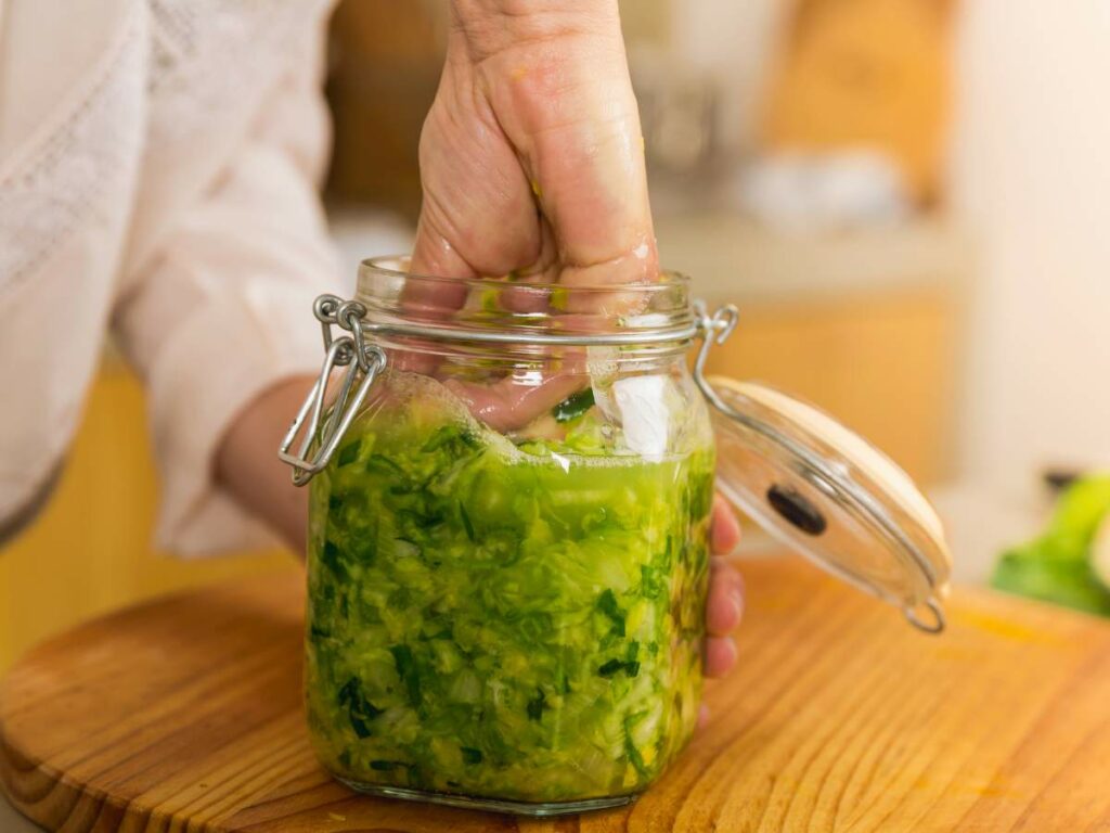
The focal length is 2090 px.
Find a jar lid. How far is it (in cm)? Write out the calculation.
Pixel: (829, 497)
Endpoints: (702, 385), (942, 594)
Size in the image = sqrt((942 - 702)^2 + (594 - 385)^2) = 318 px
Real size: about 9.9 cm
Distance from the camera = focal length * real size / size in the image = 2090 * 9.9 / 318 = 65.1 cm
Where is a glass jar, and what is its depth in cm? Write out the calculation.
Pixel: (547, 529)
Endpoints: (309, 618), (841, 430)
Size in the image = sqrt((841 - 309)^2 + (618 - 430)^2) = 564 px
Real size: about 15.7 cm
Distance from the camera = focal length * real size / size in the image = 2090 * 15.7 / 564 = 58.2 cm
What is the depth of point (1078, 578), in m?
0.854
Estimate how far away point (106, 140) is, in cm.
74.1
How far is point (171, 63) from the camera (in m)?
0.778
